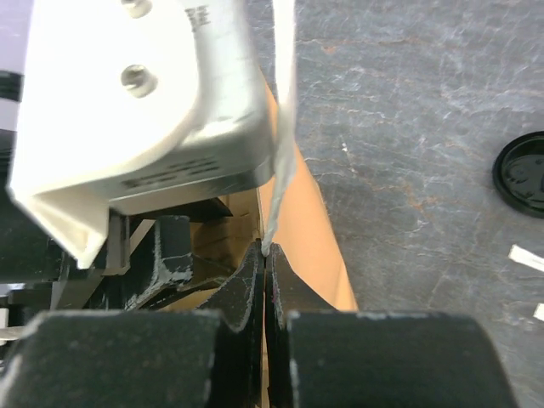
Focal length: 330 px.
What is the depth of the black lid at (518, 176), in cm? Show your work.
Actual size ≈ 7.4 cm
Edges: (518, 138), (518, 210)
Apparent size = 210 − 138 = 72 px
Distance from the camera = focal length × actual size / apparent size = 330 × 7.4 / 72 = 33.9 cm
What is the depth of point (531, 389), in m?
0.30
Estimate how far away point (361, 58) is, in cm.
45.5
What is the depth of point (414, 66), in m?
0.43
